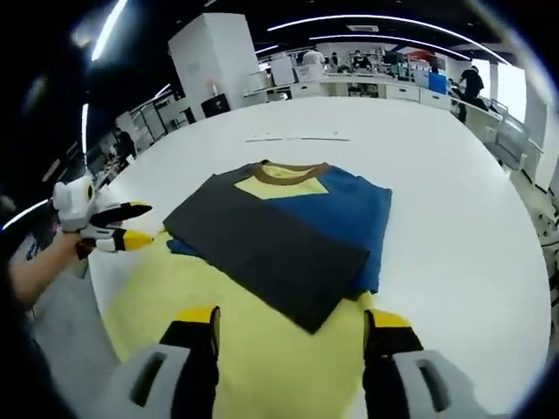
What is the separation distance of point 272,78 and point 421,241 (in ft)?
8.48

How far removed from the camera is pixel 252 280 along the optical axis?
0.601 ft

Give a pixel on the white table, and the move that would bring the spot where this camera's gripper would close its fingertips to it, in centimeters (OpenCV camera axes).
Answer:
(437, 157), offset (29.3, -19.0, 14.0)

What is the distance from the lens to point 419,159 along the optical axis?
27.1cm

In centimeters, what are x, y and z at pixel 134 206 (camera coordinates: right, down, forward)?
(-27.0, -3.0, 23.8)

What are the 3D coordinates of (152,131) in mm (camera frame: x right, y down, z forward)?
(-4117, -2790, 3932)

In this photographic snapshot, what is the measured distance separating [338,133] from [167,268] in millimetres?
445

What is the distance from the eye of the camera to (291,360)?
12.4cm

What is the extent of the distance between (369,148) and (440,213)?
0.20 meters

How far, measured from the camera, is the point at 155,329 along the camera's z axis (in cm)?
15.8

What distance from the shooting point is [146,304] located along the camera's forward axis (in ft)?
0.60

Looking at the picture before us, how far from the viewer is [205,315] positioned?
0.09m

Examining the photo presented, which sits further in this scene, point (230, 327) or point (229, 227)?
point (229, 227)

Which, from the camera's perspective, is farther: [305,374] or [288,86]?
[288,86]

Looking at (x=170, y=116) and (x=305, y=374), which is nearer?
(x=305, y=374)

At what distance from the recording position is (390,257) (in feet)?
0.56

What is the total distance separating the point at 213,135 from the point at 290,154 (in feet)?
1.49

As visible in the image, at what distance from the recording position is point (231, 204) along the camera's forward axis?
0.890 ft
